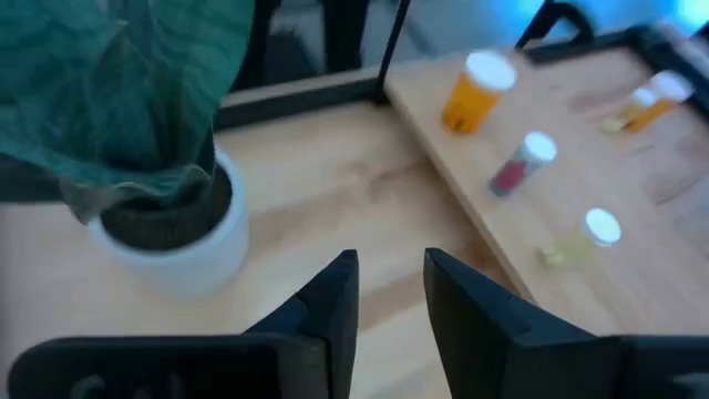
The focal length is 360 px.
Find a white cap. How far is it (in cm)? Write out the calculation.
Location: (491, 72)
Edges: (467, 58), (514, 82)
Size in the image = √((514 - 467)² + (82 - 58)²) = 53 px
Physical size ≈ 4.4 cm
Depth = focal length · physical size / size in the image = 360 · 4.4 / 53 = 29.9 cm
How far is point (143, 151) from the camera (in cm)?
17.0
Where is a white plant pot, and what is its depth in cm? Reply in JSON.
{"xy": [185, 270], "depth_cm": 22.7}
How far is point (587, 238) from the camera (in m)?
0.255
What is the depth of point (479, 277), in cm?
8.4
